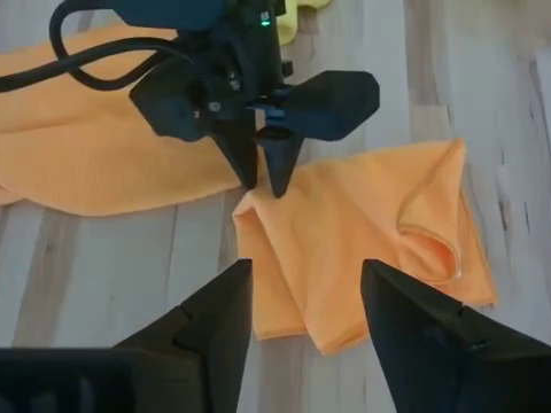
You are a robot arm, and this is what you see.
* **camera distance the surface at (x=470, y=99) minus the surface at (x=389, y=301):** 28.8 centimeters
* **the surface at (x=525, y=48) depth:** 38.9 centimeters
* **the surface at (x=389, y=301) / the surface at (x=157, y=224) distance:** 29.7 centimeters
* **camera distance difference the surface at (x=157, y=224) vs the surface at (x=232, y=29):** 12.4 centimeters
* **3D dist the surface at (x=367, y=199) to the surface at (x=456, y=366):** 28.0 centimeters
* **nearer to lens (the surface at (x=456, y=366) / the surface at (x=367, y=199)):** The surface at (x=456, y=366)
* **dist the surface at (x=232, y=29) to the surface at (x=525, y=48):** 33.5 centimeters
